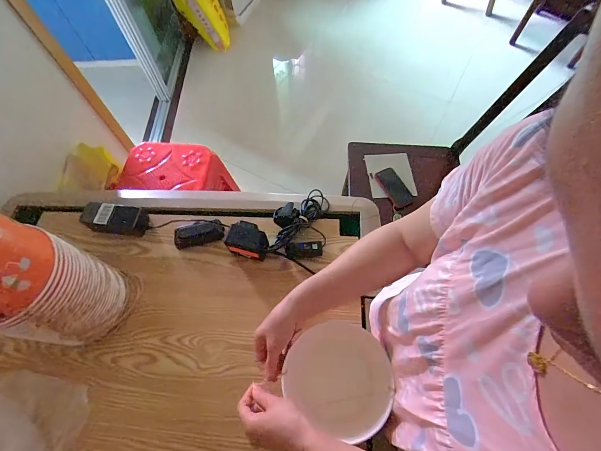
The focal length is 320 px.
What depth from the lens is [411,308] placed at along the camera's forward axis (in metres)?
0.373

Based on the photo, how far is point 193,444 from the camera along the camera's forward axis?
550 mm

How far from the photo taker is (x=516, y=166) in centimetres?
26.4

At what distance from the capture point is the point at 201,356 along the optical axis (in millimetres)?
606

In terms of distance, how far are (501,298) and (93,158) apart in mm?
1227

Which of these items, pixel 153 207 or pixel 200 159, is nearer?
pixel 153 207

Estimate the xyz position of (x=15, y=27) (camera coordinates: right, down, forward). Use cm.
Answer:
(-86.5, -60.1, 96.9)

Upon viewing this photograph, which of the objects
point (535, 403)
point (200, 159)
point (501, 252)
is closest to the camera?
point (535, 403)

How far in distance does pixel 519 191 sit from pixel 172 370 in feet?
2.027

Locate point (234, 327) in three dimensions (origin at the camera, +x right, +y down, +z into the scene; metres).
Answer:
(-0.129, 0.202, 0.630)

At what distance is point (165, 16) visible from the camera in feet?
6.725

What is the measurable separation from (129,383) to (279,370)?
31.7cm

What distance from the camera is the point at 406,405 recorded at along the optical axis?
1.263 ft

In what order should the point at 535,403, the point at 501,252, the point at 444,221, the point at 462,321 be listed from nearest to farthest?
the point at 535,403 < the point at 501,252 < the point at 462,321 < the point at 444,221

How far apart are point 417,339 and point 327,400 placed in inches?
10.08

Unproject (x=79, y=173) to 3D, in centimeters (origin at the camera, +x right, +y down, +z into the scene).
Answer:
(-75.1, -17.5, 108.2)

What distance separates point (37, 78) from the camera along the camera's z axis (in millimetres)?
1091

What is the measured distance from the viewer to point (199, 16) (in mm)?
2035

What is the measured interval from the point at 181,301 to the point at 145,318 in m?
0.077

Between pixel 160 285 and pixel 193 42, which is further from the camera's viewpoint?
pixel 193 42

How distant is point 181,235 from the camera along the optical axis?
2.354 ft

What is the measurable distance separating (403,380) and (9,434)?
2.090 ft

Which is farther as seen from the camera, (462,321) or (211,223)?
(211,223)
